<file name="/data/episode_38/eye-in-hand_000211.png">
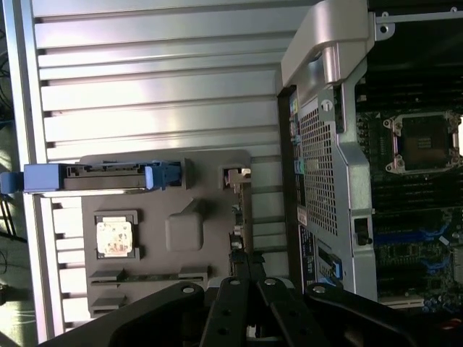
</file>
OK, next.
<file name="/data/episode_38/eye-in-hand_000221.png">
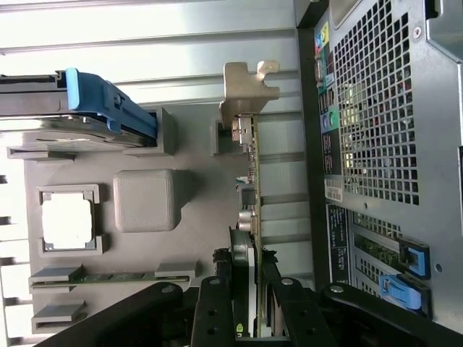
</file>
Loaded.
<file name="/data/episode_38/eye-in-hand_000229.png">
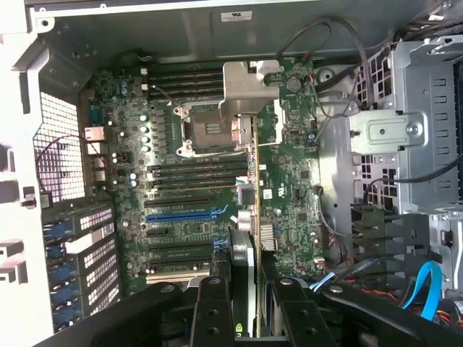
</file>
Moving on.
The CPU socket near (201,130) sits 385 millimeters from the camera.
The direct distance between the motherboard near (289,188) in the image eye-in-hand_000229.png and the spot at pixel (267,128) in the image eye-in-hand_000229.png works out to 88 millimeters.
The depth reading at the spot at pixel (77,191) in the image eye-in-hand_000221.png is 254 millimeters.
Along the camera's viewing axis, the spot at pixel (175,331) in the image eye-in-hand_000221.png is 98 millimeters out.
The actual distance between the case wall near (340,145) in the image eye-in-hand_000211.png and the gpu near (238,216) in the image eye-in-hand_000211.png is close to 132 millimeters.
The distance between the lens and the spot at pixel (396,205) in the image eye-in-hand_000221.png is 149 millimeters.
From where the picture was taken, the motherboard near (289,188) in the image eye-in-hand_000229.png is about 394 millimeters away.
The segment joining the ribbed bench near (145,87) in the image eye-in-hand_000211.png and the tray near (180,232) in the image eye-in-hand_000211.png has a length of 225 millimeters.
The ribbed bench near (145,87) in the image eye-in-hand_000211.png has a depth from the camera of 369 millimeters.
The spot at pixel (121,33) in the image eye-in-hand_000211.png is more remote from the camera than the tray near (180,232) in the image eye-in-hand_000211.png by 137 millimeters.
